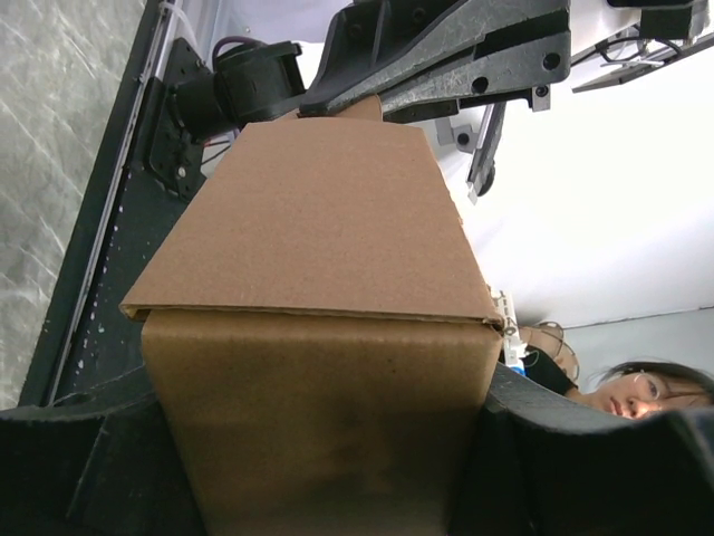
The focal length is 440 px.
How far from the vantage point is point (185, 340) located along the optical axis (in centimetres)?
6.5

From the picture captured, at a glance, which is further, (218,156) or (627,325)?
(627,325)

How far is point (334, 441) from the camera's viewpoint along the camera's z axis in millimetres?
78

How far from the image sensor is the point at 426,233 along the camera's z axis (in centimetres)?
8.8

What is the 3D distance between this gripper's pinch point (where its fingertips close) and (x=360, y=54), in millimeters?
123

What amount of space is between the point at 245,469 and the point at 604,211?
5.120 ft

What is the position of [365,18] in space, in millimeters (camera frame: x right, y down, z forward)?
(5, -117, 202)

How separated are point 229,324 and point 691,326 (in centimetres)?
264.8

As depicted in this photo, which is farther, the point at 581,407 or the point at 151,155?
the point at 151,155

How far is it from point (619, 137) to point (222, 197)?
1282 mm

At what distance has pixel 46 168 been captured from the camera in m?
0.33

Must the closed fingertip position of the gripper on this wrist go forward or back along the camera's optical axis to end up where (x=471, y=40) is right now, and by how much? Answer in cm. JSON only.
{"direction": "forward", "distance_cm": 2.8}

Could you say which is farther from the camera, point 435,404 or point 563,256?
point 563,256

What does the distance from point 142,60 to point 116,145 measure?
0.392ft

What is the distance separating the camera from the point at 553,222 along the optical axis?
4.703 feet

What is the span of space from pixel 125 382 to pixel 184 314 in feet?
0.10

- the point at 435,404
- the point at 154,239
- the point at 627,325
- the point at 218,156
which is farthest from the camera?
the point at 627,325

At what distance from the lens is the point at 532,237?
1.51 metres

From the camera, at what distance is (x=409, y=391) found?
72 mm

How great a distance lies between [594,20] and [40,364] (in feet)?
1.29

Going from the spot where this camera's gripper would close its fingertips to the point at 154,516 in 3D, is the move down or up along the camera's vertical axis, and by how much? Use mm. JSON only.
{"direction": "down", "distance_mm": 25}

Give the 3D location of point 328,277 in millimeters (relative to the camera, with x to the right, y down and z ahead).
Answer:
(-5, 1, 74)

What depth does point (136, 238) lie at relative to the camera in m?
0.41

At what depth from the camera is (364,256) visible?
0.08 meters

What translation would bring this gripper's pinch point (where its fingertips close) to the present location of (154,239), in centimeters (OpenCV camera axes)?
(-19.1, -4.8, 27.7)

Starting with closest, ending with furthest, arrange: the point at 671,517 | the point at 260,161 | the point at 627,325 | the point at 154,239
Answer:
the point at 671,517 < the point at 260,161 < the point at 154,239 < the point at 627,325

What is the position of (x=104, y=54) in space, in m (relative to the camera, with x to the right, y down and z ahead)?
(-0.238, -0.205, 0.410)
